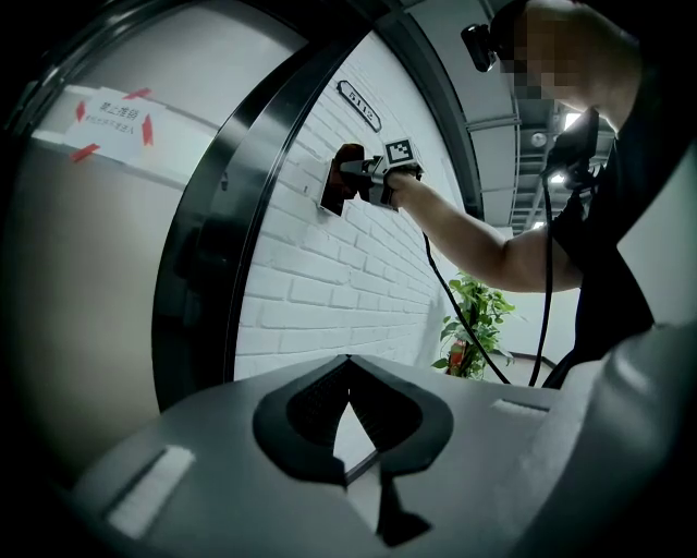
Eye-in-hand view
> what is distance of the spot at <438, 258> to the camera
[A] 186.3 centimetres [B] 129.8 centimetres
[B]
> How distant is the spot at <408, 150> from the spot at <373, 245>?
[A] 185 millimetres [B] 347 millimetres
[B]
